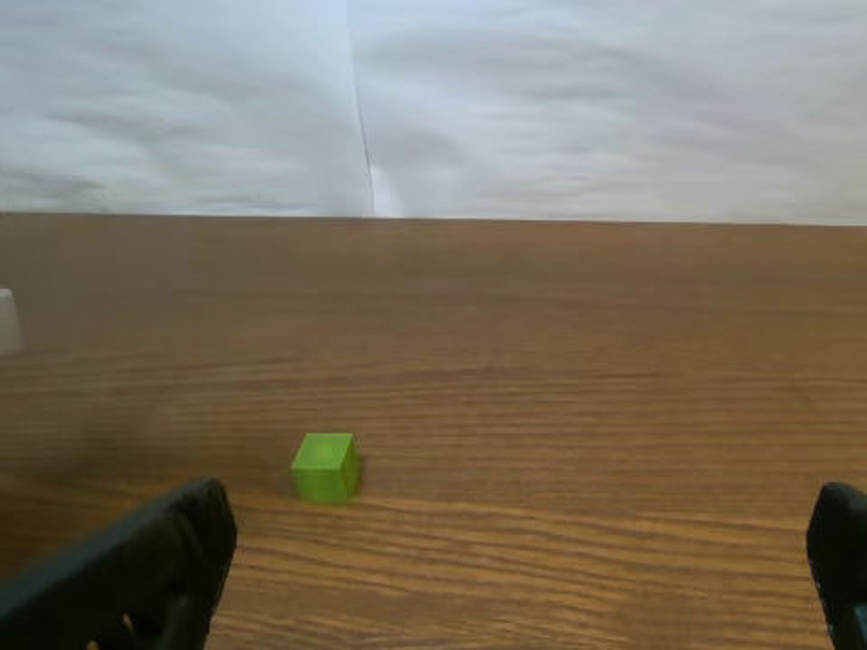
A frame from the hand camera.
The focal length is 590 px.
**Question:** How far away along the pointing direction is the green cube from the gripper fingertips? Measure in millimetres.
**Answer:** 161 millimeters

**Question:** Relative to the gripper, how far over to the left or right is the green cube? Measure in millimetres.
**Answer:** left by 102 millimeters

